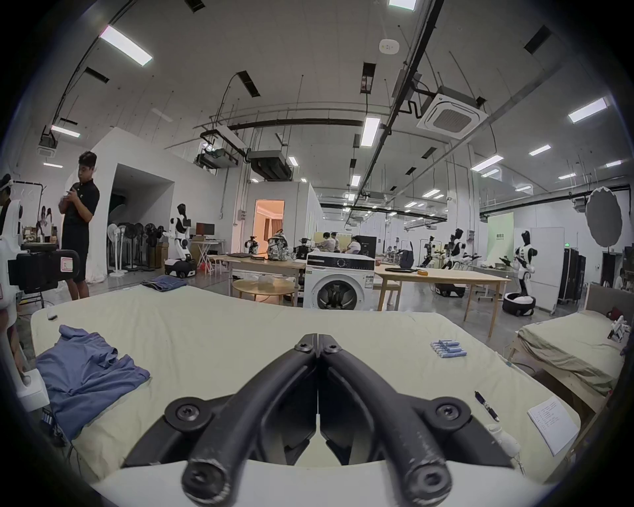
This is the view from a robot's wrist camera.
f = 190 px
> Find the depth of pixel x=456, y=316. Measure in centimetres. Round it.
Approximately 240 centimetres
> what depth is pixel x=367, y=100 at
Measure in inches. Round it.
Approximately 161 inches
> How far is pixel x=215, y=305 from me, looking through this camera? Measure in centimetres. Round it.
Approximately 92 centimetres
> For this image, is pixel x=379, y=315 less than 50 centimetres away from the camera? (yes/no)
No
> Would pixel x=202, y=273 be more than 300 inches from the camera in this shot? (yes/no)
No
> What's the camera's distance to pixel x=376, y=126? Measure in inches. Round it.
Approximately 125 inches
